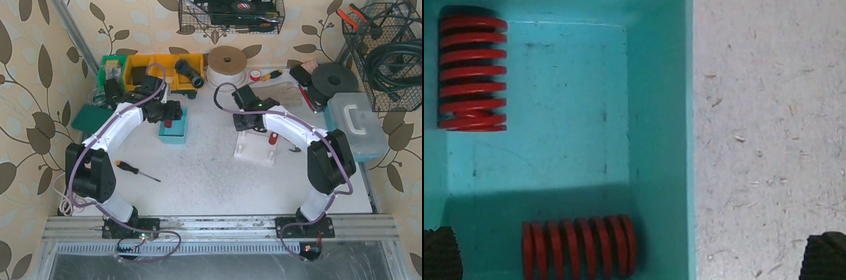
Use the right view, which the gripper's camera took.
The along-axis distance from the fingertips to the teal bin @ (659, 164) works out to 9.6 cm.
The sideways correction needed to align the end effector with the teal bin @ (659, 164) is 1.0 cm right.
